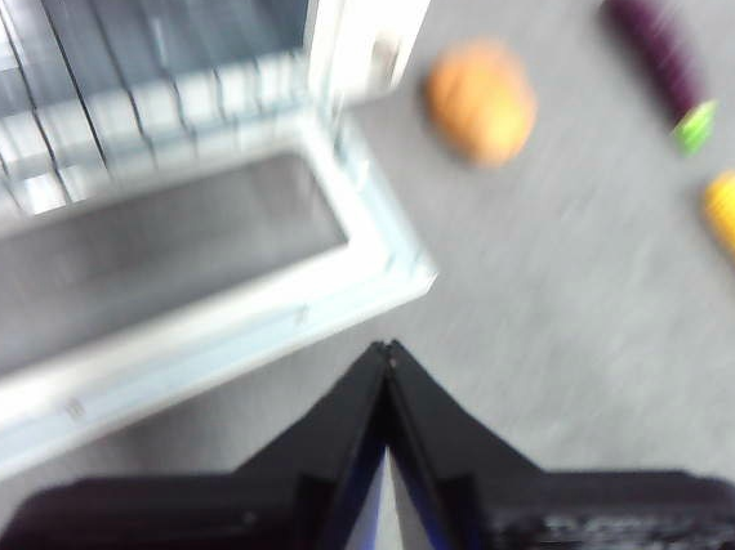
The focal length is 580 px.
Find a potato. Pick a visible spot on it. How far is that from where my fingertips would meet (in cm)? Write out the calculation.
Where the fingertips would meet: pixel (389, 382), depth ~ 12.3 cm
Potato: pixel (481, 103), depth ~ 42.0 cm
Ahead = object depth - fingertip depth = 42.0 - 12.3 = 29.7 cm
Right of the fingertips ~ 6.8 cm
Down from the fingertips ~ -12.9 cm
Total distance = sqrt(ahead**2 + right**2 + down**2) = sqrt(29.7**2 + 6.8**2 + (-12.9)**2) = 33.1 cm
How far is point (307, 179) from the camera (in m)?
0.42
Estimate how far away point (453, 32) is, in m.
0.51
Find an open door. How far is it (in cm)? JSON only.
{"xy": [183, 255], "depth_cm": 37.9}
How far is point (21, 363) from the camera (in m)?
0.33
